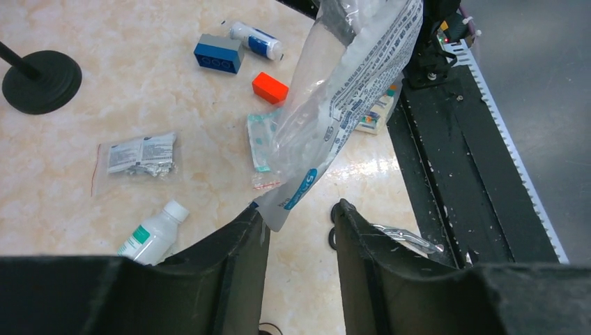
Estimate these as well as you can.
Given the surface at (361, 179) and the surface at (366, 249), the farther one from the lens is the surface at (361, 179).
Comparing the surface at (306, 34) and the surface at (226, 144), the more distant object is the surface at (306, 34).
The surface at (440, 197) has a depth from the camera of 15.9 in.
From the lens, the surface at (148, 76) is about 18.7 in away.
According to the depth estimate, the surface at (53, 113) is 17.8 in from the camera.
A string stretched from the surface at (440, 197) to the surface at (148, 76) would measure 18.6 in.
